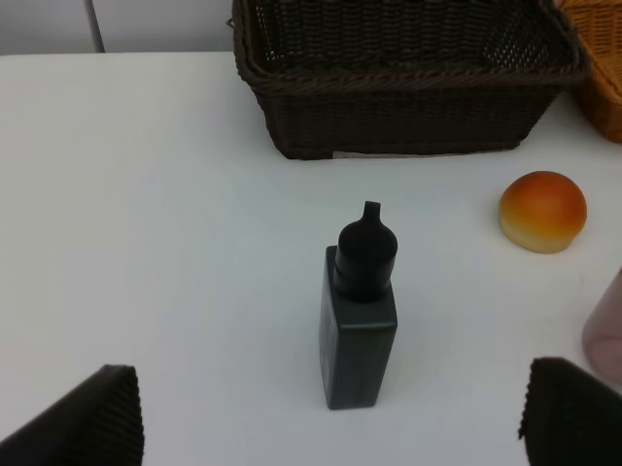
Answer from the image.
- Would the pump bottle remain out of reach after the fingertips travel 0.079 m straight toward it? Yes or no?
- Yes
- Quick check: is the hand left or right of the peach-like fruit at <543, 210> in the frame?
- Left
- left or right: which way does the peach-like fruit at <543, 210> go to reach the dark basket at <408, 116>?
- Left
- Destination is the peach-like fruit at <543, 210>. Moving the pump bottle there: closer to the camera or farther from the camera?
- Farther
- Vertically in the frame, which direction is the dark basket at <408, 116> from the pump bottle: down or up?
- Up
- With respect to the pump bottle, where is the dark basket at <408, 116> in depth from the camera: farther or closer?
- Farther
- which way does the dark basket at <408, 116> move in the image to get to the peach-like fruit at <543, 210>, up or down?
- Down
